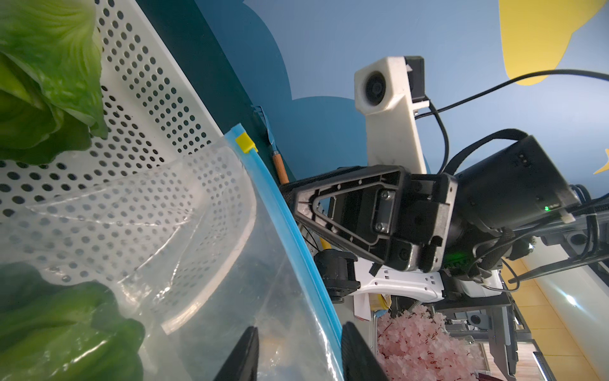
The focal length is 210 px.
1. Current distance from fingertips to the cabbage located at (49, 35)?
The gap is 24.8 cm.
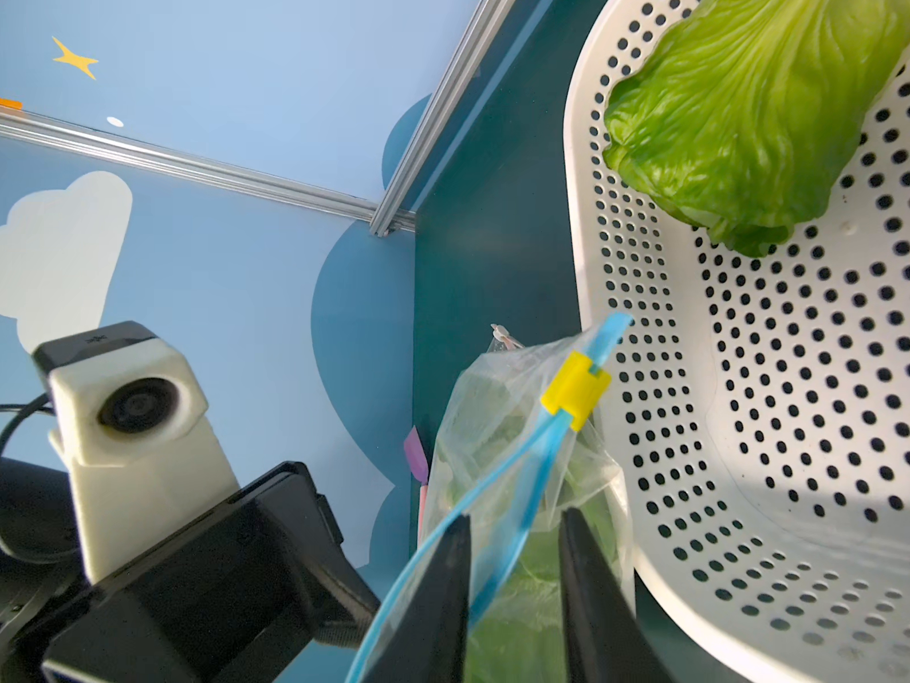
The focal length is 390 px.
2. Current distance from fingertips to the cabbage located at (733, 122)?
The gap is 17.8 cm.
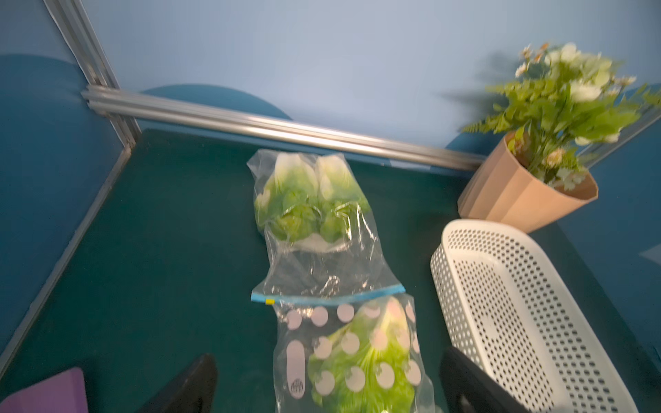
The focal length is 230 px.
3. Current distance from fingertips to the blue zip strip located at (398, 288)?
The gap is 33.8 cm.
